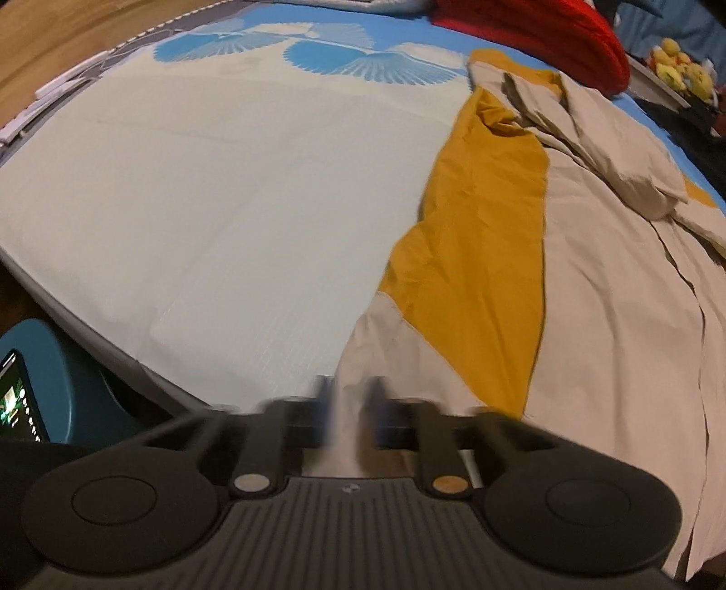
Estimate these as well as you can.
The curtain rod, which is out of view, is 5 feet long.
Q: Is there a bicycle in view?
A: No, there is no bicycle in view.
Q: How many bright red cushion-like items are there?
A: There is one bright red cushion-like item.
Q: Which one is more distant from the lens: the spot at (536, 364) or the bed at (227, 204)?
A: the bed at (227, 204)
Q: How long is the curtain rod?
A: 5 feet.
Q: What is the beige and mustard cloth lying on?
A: The bed.
